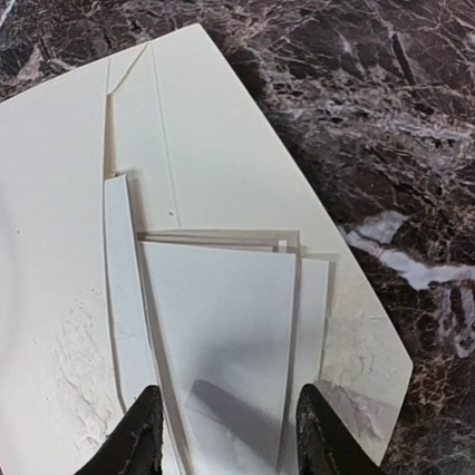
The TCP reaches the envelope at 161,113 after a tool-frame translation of 2.1 centimeters left, 6.5 centimeters up and 5.2 centimeters forward.
